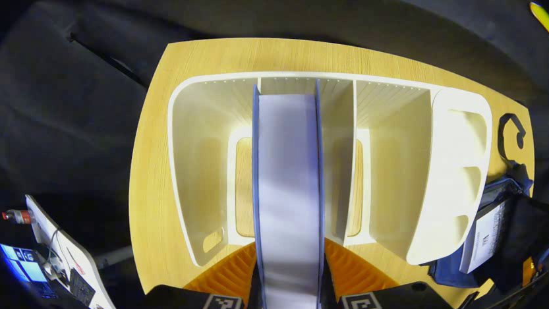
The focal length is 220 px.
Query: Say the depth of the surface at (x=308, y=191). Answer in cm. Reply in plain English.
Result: The distance from the camera to the surface at (x=308, y=191) is 11.3 cm.
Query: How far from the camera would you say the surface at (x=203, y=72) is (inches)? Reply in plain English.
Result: From where the picture was taken, the surface at (x=203, y=72) is about 13.7 in away.
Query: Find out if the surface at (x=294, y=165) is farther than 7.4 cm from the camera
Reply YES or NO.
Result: YES
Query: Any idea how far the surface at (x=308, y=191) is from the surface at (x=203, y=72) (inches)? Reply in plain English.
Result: The surface at (x=203, y=72) lies at a distance from the surface at (x=308, y=191) of about 13.5 in.
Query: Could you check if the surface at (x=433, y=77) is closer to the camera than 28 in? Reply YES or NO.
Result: YES
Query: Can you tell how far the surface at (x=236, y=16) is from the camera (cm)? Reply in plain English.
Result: Relative to the camera, the surface at (x=236, y=16) sits at a depth of 29.6 cm.
